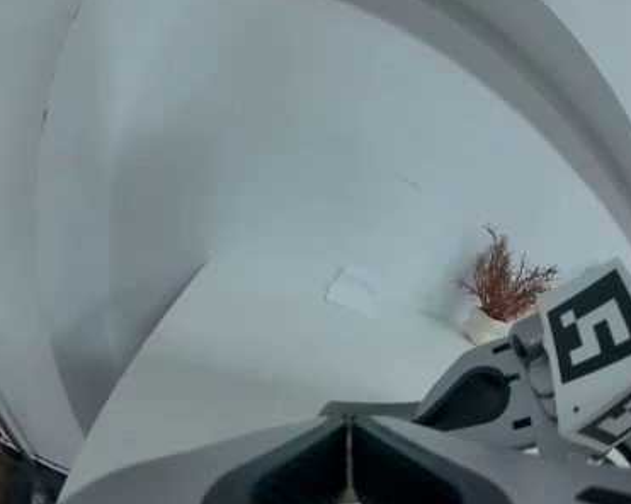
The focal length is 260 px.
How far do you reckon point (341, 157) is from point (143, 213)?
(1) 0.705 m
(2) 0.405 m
2
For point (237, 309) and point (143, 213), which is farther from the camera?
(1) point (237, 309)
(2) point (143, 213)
2
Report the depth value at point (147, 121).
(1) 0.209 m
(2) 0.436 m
2
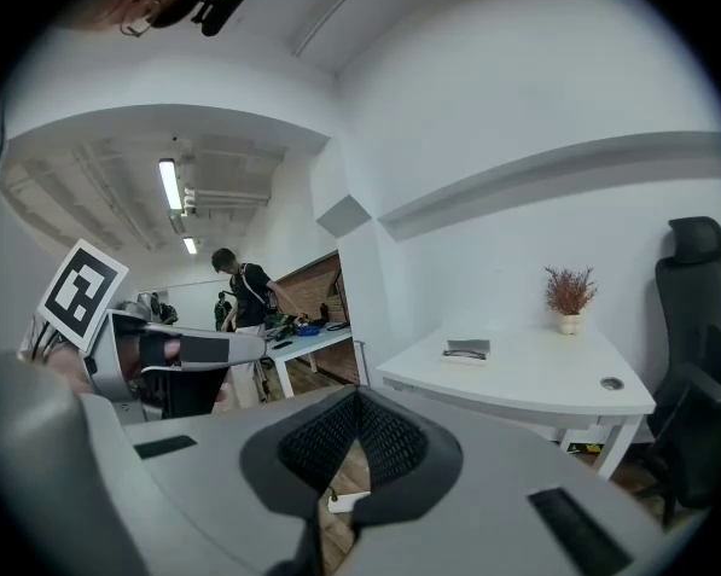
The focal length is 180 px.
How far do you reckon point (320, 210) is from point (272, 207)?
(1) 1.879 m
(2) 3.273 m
1
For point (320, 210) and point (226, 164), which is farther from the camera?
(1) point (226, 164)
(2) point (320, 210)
1
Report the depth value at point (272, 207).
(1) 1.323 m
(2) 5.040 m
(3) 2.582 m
3
